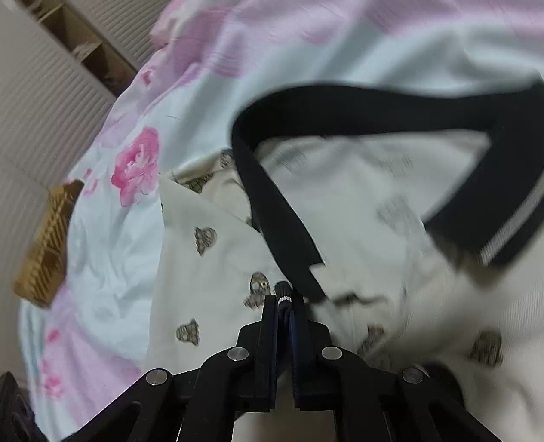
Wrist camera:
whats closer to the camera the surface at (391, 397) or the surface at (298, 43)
The surface at (391, 397) is closer to the camera.
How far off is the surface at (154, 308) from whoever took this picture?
It's about 171 millimetres away.
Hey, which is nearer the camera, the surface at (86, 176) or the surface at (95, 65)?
The surface at (86, 176).
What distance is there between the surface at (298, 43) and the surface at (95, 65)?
About 1825 millimetres, straight-line.
